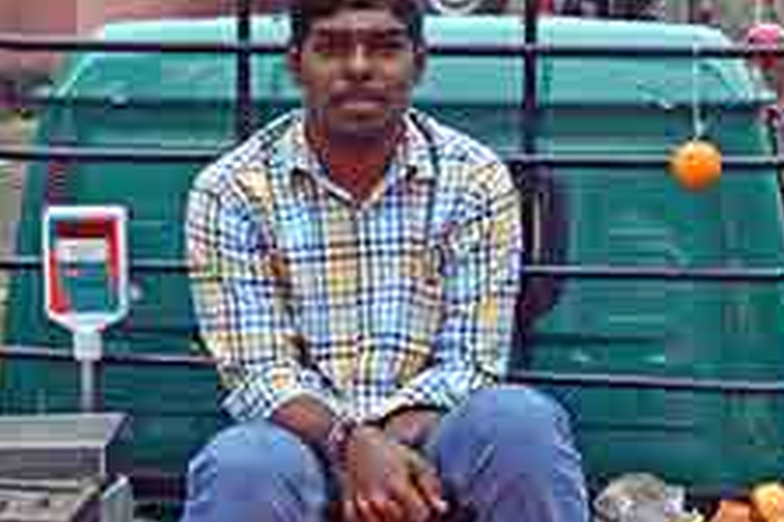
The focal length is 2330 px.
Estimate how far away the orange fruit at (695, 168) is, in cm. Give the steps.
Edges: (669, 164), (723, 164)
Physical size: about 9.1 cm
Apparent size = 723 - 669 = 54 px
Depth = focal length * physical size / apparent size = 2330 * 9.1 / 54 = 392.6 cm
